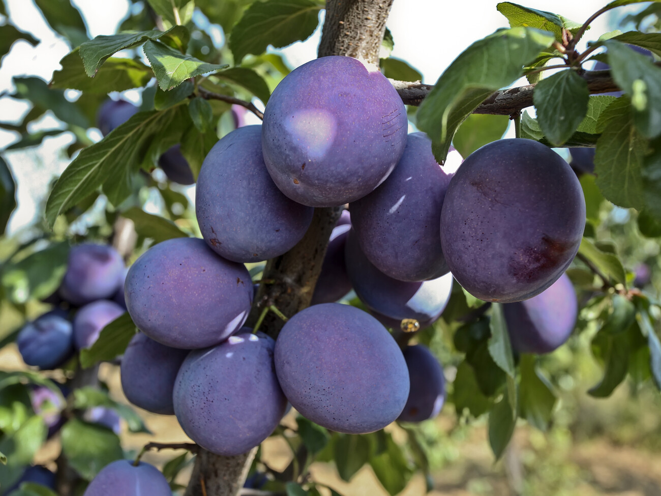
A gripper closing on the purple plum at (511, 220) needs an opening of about 5.1 centimeters.
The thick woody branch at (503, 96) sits 22.5 centimeters from the camera.
